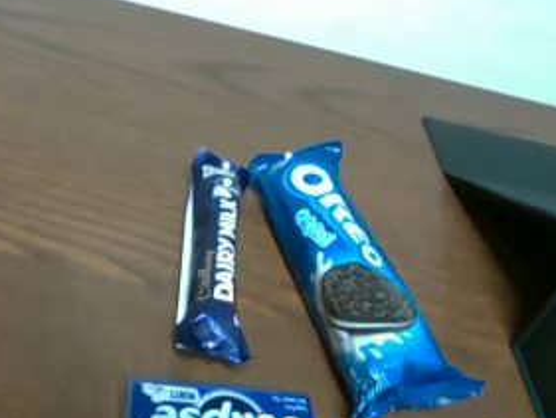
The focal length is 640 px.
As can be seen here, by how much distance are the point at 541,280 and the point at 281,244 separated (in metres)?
0.172

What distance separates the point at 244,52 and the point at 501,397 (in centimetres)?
35.4

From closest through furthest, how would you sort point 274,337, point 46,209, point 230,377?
point 230,377 → point 274,337 → point 46,209

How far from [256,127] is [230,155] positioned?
4.7 centimetres

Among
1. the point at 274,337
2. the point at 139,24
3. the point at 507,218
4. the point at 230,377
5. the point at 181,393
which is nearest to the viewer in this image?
the point at 181,393

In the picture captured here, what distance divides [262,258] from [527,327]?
0.142 metres

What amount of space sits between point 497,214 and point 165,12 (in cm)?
33.4

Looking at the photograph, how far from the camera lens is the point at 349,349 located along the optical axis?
0.965 ft

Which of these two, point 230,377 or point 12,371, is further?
point 230,377

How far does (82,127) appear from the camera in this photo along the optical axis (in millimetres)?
411

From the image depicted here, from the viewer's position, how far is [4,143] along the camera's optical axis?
1.229 feet

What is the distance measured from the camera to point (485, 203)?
47.9 cm

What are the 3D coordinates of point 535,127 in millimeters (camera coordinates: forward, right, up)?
(603, 218, 70)

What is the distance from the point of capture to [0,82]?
1.395 ft

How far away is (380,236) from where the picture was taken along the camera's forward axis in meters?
0.413

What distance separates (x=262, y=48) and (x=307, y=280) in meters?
0.310

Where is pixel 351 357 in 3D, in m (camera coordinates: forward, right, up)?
(0.292, 0.031, -0.066)

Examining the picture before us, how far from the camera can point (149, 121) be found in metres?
0.440

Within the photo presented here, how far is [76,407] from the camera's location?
0.841 ft

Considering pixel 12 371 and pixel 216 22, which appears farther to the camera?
pixel 216 22

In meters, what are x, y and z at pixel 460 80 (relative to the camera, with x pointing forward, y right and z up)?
(0.648, 0.167, 0.121)

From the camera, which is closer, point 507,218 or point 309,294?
point 309,294

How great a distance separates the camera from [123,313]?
30.2 cm
